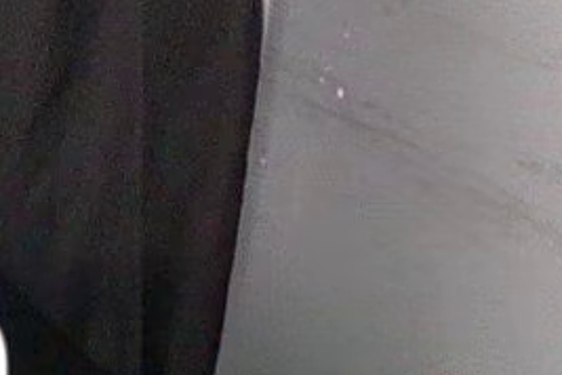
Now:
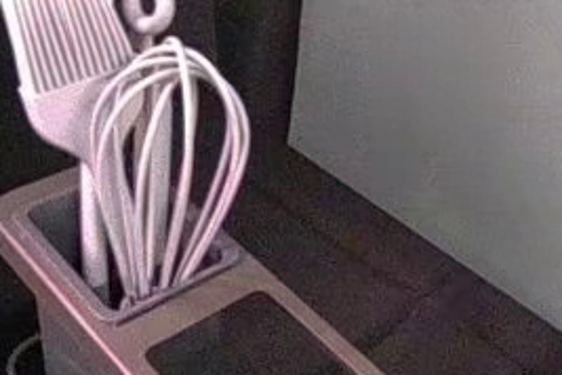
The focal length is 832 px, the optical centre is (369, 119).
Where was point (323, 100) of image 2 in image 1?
[248, 364]
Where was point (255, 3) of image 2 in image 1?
[185, 267]
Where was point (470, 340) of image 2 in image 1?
out of view
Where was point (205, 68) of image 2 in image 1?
out of view
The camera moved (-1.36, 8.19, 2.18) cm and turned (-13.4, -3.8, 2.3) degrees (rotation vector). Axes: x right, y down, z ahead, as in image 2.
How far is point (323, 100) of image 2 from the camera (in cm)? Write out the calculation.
In image 1: (248, 364)
Lens distortion: small
Without the rotation = (248, 364) rotated by (13.4, 3.8, -2.3) degrees = (313, 165)
Parallax in y = 165 − 100 = 65 px
Pixels from centre = 165 − 119 = 46 px
Depth = (focal length × move down − pixels from centre × move ahead) ÷ parallax = (832 × 8.19 − 46 × 2.18) ÷ 65 = (6814.08 − 100.28) ÷ 65 = 6713.8 ÷ 65 = 103.3 cm
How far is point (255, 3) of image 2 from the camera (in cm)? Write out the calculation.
In image 1: (185, 267)
Lens distortion: small
Without the rotation = (185, 267) rotated by (13.4, 3.8, -2.3) degrees = (247, 76)
Parallax in y = 76 − 3 = 73 px
Pixels from centre = 76 − 119 = -43 px
Depth = (focal length × move down − pixels from centre × move ahead) ÷ parallax = (832 × 8.19 − (-43) × 2.18) ÷ 73 = (6814.08 − (-93.74)) ÷ 73 = 6907.82 ÷ 73 = 94.6 cm
